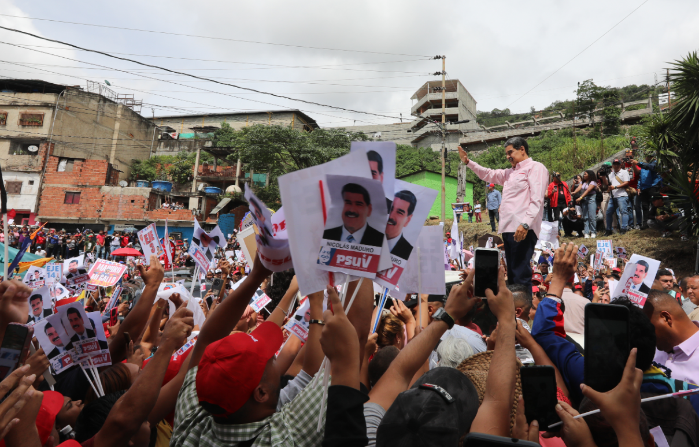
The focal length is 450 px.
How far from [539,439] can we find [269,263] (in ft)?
4.50

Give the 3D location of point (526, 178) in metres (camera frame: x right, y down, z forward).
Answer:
(1.78, -0.45, 4.52)

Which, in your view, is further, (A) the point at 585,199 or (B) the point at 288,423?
(A) the point at 585,199

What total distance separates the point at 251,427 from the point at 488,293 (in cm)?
115

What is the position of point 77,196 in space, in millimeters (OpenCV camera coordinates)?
(-22166, -2188, 37142)

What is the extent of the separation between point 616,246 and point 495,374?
10.1 metres

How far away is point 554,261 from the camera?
2.74 metres

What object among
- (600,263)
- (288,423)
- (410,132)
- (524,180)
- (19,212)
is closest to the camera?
(288,423)

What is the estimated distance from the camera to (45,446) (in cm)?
204

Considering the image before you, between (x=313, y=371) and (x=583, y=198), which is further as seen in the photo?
(x=583, y=198)

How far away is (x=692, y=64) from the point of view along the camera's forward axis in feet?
28.8

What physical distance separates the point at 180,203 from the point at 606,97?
37.3 meters

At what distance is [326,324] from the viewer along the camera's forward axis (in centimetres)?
152

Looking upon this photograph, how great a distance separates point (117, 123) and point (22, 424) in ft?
158

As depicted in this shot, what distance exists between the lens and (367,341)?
2.48m

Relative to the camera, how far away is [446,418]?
1345mm

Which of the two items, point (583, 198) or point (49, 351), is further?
point (583, 198)

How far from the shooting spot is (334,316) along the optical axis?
151cm

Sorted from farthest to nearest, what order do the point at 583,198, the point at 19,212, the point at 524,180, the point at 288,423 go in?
the point at 19,212
the point at 583,198
the point at 524,180
the point at 288,423

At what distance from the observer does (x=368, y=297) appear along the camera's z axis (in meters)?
2.19

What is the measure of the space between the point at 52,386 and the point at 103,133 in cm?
4631

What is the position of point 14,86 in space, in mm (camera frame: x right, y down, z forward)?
(-28548, -11717, 38973)

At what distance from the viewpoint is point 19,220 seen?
37.3 m
